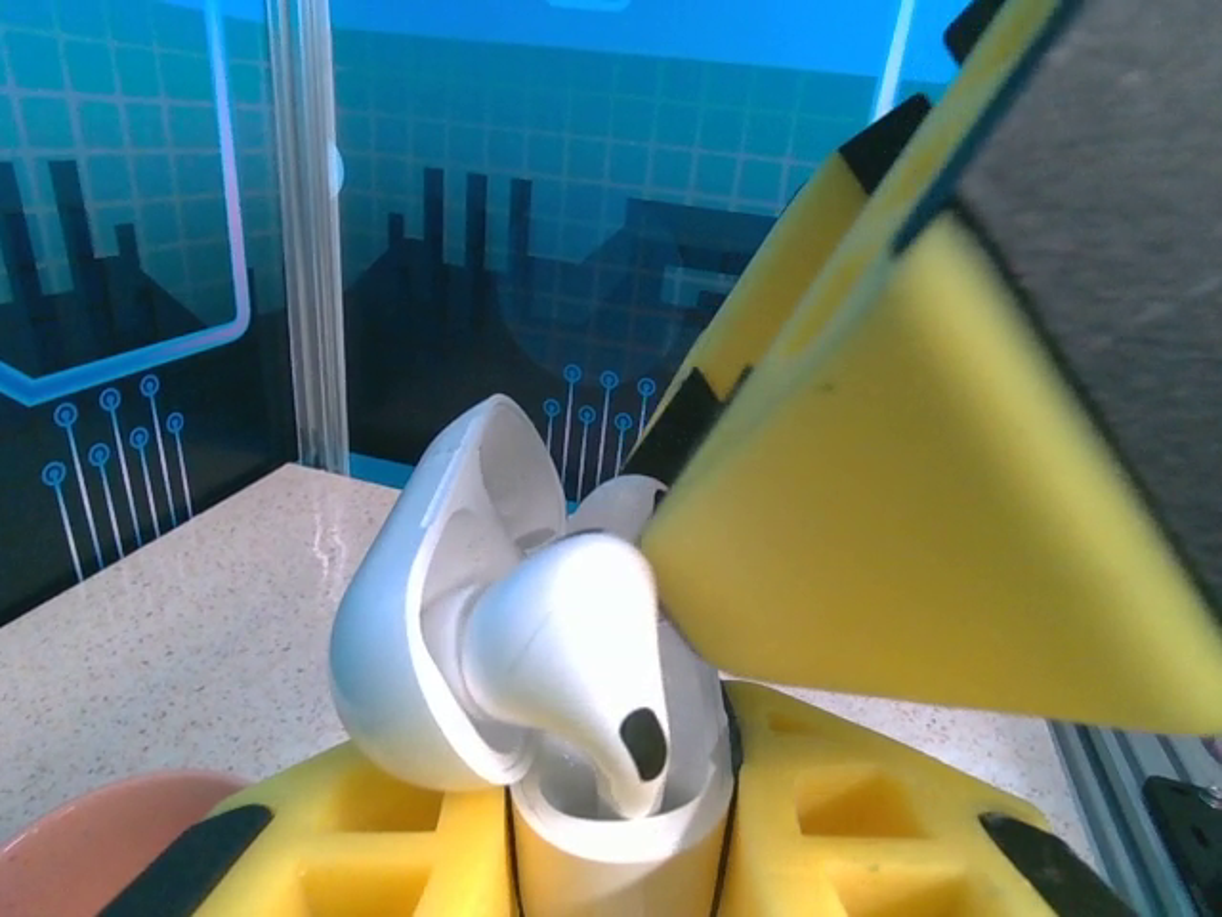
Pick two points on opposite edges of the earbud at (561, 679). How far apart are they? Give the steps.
Physical size ≈ 1.6 cm
Opposite edges: (469, 689), (659, 670)
Size in the image = sqrt((659 - 469)^2 + (689 - 670)^2) = 191 px
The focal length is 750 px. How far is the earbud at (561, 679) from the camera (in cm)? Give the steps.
Depth = focal length * physical size / size in the image = 750 * 1.6 / 191 = 6.3 cm
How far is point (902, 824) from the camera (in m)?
0.068
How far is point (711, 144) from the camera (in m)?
0.609
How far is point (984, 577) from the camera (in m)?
0.046
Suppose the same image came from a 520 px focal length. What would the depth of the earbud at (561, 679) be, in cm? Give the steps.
Depth = focal length * physical size / size in the image = 520 * 1.6 / 191 = 4.4 cm
